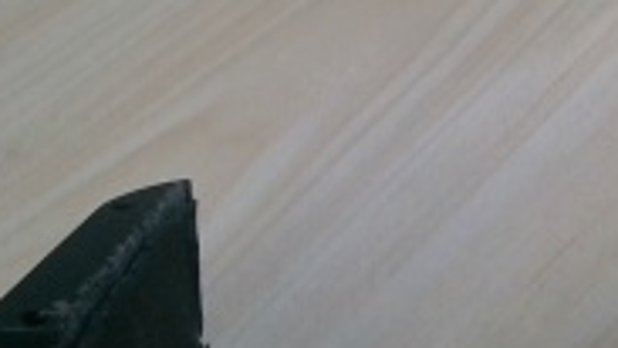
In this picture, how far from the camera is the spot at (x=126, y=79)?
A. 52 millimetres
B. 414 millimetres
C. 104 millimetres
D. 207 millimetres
D. 207 millimetres
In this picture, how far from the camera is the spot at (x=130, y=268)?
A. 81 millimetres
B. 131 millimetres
A. 81 millimetres
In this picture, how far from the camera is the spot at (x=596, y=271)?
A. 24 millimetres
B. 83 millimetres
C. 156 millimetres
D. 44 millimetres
C. 156 millimetres
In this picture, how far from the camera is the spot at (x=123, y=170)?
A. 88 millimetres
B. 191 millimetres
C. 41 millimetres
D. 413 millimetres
B. 191 millimetres
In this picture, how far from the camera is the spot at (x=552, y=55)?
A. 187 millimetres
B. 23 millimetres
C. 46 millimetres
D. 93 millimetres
A. 187 millimetres
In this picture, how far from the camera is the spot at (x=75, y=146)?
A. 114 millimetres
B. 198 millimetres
B. 198 millimetres
